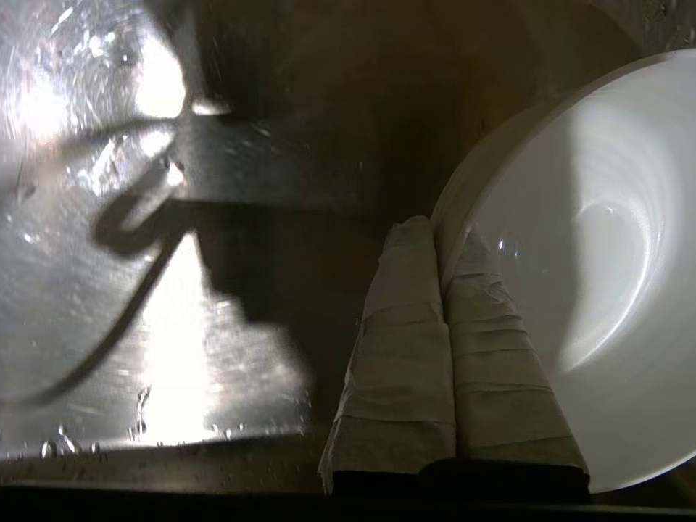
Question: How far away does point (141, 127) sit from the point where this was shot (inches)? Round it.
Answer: Approximately 7 inches.

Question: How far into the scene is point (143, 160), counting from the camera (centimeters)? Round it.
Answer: Approximately 17 centimeters.

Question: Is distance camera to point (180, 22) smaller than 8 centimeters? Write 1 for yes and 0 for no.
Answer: 0

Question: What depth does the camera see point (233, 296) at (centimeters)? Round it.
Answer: Approximately 19 centimeters.

